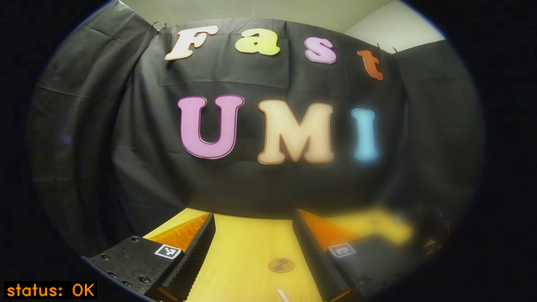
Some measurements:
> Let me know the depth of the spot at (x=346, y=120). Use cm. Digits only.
65.6
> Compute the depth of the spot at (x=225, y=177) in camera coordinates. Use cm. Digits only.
65.9
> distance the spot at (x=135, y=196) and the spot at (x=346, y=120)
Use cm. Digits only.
111.9
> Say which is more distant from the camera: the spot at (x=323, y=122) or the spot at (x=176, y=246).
spot at (x=323, y=122)
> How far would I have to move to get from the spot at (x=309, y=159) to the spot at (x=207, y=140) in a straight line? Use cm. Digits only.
45.6
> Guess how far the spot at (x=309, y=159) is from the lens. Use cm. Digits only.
66.2
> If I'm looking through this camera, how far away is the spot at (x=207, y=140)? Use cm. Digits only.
63.7
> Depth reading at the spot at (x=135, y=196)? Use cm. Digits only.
53.3
